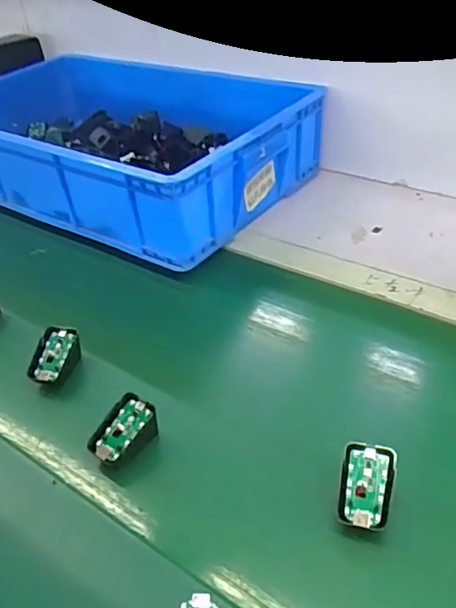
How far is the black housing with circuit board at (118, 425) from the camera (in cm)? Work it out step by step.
Edges: (97, 458), (151, 404)
Actual span ~ 7.6 cm
Apparent span = sqrt((151 - 97)**2 + (458 - 404)**2) = 76 px
Focal length ~ 570 px
Depth = focal length * actual span / apparent span = 570 * 7.6 / 76 = 57.0 cm
